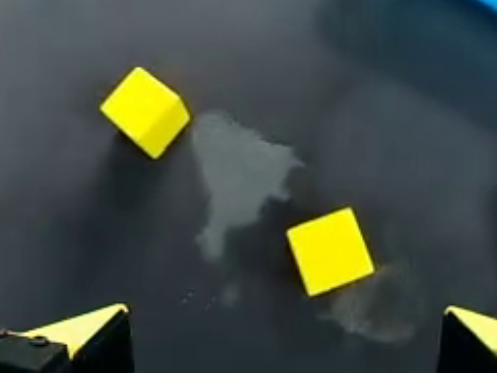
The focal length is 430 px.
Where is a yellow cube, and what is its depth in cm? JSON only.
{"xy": [330, 251], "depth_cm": 18.0}
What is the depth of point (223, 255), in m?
0.21
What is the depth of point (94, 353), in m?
0.08
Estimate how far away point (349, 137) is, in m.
0.23
